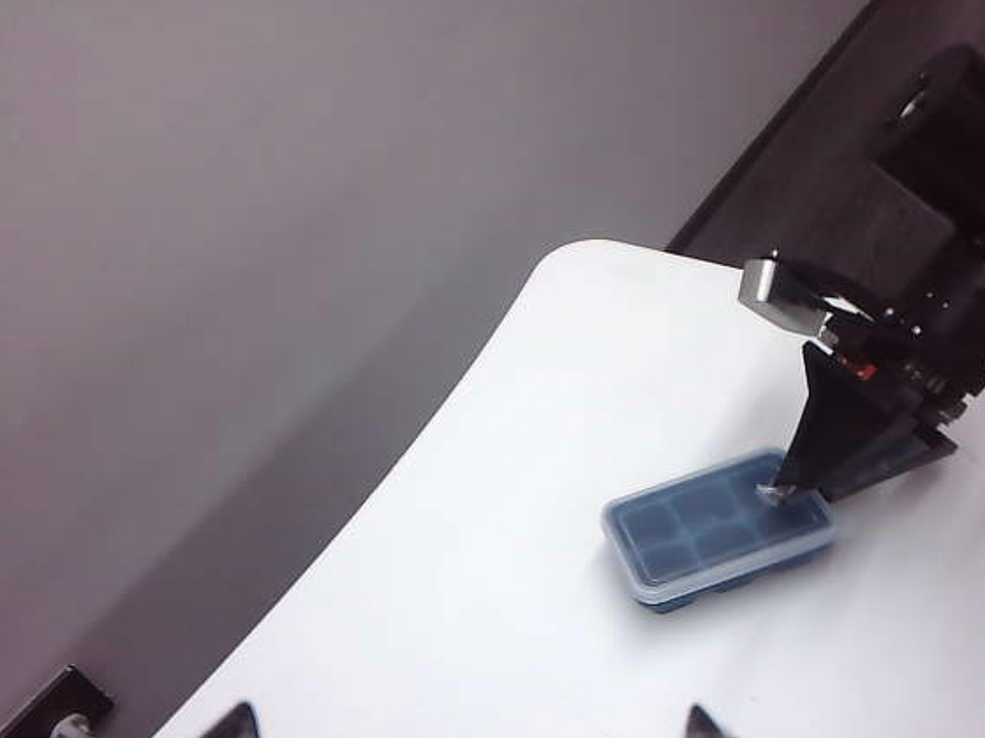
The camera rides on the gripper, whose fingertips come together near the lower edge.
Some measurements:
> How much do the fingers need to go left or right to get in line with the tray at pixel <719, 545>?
right: 101 mm
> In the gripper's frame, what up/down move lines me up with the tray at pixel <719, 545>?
down: 190 mm
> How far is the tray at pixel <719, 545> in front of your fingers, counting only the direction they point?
approximately 276 mm
